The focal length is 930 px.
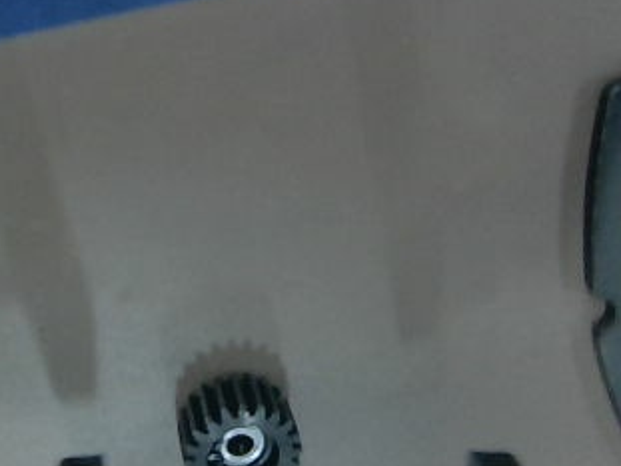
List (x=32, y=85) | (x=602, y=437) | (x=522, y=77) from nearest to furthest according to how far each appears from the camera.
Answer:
(x=32, y=85) → (x=522, y=77) → (x=602, y=437)

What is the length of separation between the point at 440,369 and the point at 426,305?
15 mm

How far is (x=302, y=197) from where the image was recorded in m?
0.162

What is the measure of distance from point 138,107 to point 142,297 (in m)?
0.035

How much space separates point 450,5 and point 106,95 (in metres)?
0.058

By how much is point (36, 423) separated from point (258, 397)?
41 mm

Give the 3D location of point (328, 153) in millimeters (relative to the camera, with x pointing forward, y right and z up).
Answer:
(159, 3, 14)

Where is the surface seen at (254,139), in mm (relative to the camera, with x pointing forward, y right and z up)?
(155, -9, 16)

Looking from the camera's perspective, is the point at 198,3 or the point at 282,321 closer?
the point at 198,3

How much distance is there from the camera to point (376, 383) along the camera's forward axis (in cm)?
18.2

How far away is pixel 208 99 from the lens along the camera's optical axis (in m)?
0.150

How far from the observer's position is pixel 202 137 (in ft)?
0.500

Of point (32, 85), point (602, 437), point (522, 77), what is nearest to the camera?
point (32, 85)

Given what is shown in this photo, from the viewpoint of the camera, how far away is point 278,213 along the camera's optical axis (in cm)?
16.2

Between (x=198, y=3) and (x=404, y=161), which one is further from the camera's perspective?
(x=404, y=161)

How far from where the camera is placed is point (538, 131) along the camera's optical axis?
0.549 feet

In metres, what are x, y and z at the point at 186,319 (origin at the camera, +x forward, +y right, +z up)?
(0.166, -0.022, -0.015)

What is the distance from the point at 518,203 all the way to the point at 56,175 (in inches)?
3.25

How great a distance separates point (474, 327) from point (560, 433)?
1.34 inches

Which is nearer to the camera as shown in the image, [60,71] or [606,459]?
[60,71]

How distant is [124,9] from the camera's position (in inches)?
5.52

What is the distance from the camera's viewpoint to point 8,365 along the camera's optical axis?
0.162 metres

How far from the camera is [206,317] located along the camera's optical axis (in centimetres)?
16.7
